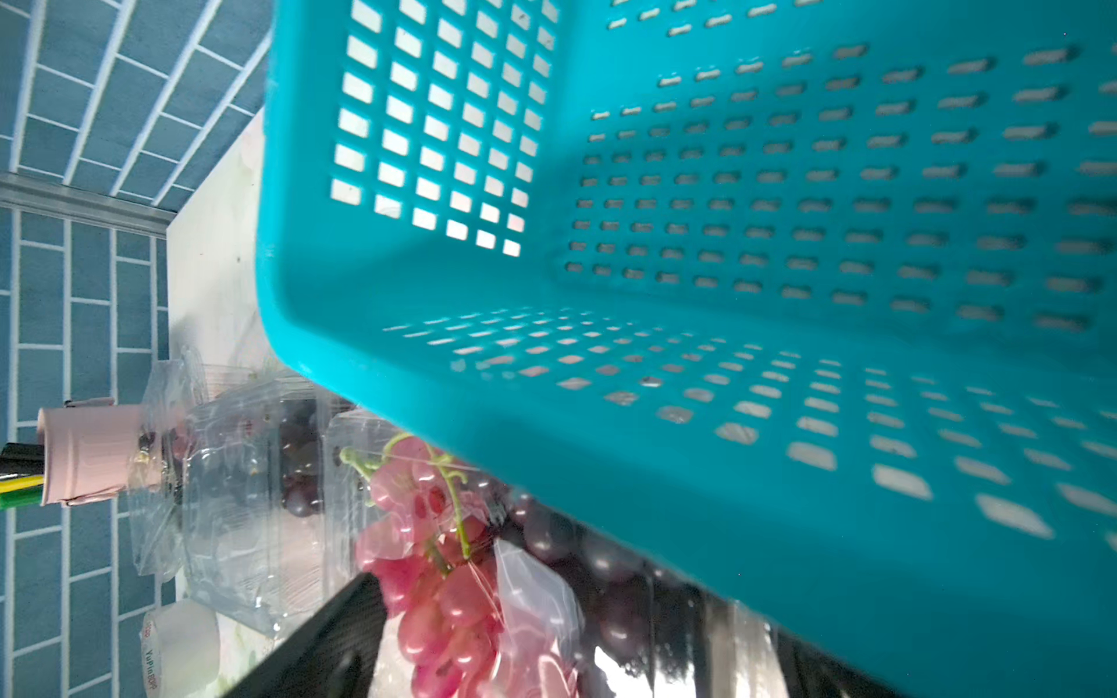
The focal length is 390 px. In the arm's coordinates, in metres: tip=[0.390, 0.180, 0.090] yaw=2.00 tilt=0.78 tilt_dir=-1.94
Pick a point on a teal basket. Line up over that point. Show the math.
Teal basket: pixel (704, 255)
Where the gripper would land: (669, 505)
Error right in the image ~ 0.016 m
Error up in the image ~ 0.092 m
Image right, in the arm's axes = (cos(yaw), sin(yaw)) = (cos(2.00), sin(2.00)) = (-0.416, 0.909)
Image up, in the arm's axes = (-sin(yaw), cos(yaw)) = (-0.909, -0.416)
Move = error right * image right + error up * image up = 0.016 * (-0.416, 0.909) + 0.092 * (-0.909, -0.416) = (-0.090, -0.024) m
Goal = tip + move = (0.390, 0.180) + (-0.090, -0.024) = (0.300, 0.156) m
Distance to move = sqrt((-0.090)**2 + (-0.024)**2) = 0.093 m
Lined up before moving (within 0.02 m)? 0.093 >= 0.02, so no
